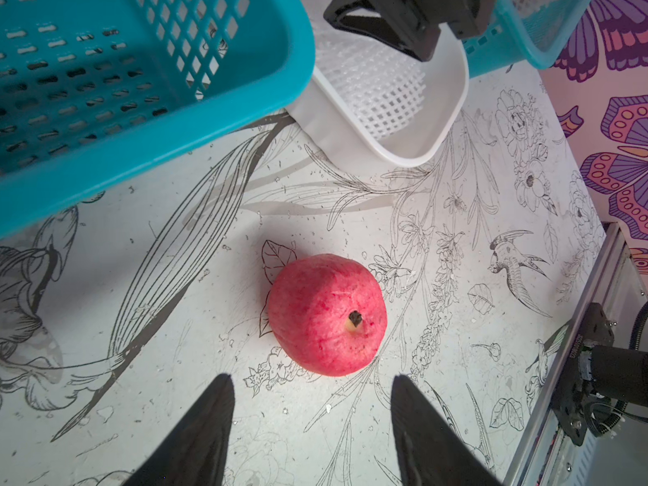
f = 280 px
Would a gripper entering from the left border of the photo reach the teal basket at column 109, row 78 sooner than one entering from the right border? Answer: yes
If the hand sits mid-frame, which side of it, left or right, has less room to spare because of the teal basket at column 109, row 78? Answer: left
